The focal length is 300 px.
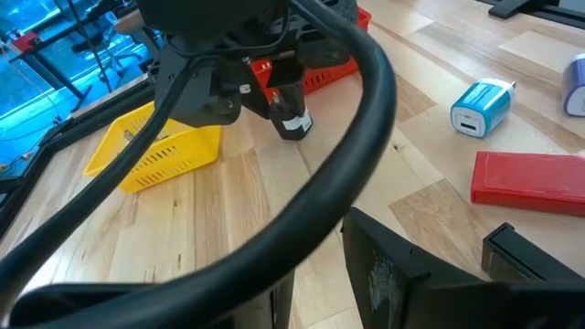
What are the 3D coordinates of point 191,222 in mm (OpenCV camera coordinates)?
(-101, 54, 291)

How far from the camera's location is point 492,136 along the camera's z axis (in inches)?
8.81

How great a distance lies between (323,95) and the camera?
350 mm

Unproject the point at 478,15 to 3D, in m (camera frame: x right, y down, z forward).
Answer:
(0.213, -0.176, 0.339)

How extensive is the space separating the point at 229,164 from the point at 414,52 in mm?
246

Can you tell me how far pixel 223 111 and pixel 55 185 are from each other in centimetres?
46.5

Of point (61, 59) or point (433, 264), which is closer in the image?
point (433, 264)

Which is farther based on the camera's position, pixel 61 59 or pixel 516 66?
pixel 61 59

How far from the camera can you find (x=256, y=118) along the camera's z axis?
1.229 feet

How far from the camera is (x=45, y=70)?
3581mm

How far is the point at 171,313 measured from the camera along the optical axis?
0.116ft

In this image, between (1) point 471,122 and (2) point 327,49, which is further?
(1) point 471,122

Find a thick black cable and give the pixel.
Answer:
(366, 137)

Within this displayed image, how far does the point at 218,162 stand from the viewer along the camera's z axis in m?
0.340

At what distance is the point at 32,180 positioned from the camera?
20.27 inches

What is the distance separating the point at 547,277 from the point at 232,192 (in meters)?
0.243

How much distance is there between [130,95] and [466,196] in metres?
0.631

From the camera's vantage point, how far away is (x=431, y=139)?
0.244 meters
